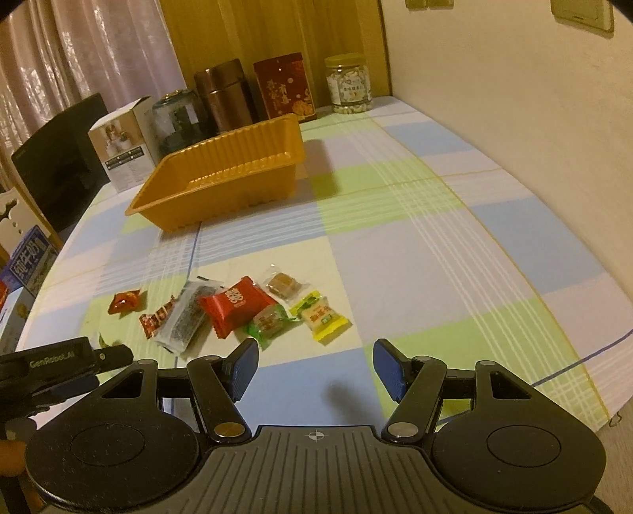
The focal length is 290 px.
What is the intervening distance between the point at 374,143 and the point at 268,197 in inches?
8.85

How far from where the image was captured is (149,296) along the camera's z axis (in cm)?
32.6

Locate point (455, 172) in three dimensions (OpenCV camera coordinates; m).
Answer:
(0.202, -0.147, 0.379)

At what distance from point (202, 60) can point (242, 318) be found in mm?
646

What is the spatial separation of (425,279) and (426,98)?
1.589 ft

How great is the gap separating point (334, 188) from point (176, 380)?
1.178ft

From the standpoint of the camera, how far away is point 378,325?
242 mm

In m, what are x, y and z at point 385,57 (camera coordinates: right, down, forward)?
(0.178, -0.560, 0.598)

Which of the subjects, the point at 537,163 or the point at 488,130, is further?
the point at 488,130

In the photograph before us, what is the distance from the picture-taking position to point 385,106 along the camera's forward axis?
0.62m

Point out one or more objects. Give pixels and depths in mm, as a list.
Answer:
- orange tray [222,186]: 358 mm
- yellow candy [322,318]: 244 mm

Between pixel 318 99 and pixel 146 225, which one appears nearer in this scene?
pixel 146 225

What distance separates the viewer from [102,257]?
1.360 feet

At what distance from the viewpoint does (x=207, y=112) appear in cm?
57.2

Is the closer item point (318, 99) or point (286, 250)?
point (286, 250)

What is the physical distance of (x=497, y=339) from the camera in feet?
0.68

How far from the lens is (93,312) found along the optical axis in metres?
0.33

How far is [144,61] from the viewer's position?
1.03 m
